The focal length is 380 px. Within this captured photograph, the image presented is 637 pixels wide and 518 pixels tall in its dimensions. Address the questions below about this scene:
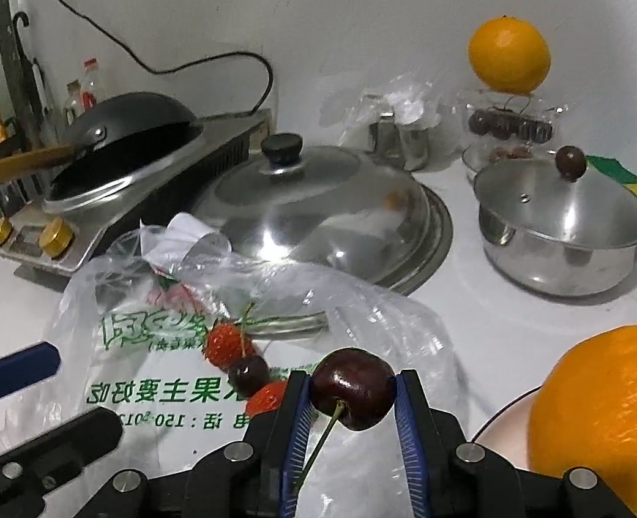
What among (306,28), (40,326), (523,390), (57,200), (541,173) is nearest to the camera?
(523,390)

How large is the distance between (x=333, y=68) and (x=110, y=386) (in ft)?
1.757

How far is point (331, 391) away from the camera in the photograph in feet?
0.354

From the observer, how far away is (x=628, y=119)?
38.5 centimetres

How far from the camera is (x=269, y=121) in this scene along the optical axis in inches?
25.48

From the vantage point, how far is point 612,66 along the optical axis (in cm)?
35.9

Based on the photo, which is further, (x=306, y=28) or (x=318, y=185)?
(x=306, y=28)

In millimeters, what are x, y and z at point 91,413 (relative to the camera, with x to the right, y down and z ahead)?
(-82, 53, 108)

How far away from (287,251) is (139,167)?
9.94 inches

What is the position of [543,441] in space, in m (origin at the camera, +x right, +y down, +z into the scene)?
(0.092, 0.074, 0.122)

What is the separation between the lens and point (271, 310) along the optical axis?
0.796ft

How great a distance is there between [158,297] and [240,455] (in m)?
0.253

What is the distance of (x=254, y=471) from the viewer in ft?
0.239

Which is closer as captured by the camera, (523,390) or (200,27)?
(523,390)

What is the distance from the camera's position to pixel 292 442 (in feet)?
0.272

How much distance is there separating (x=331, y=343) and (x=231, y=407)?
3.33 inches

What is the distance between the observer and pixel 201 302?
280 mm

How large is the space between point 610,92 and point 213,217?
0.550 metres

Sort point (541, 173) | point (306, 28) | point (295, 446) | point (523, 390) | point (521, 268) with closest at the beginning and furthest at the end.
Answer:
1. point (295, 446)
2. point (523, 390)
3. point (521, 268)
4. point (541, 173)
5. point (306, 28)

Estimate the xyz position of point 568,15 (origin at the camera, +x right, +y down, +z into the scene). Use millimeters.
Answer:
(329, -346, 352)

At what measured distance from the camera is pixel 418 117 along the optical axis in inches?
16.80

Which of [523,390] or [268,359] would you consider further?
[268,359]

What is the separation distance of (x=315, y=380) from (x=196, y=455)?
14.8cm
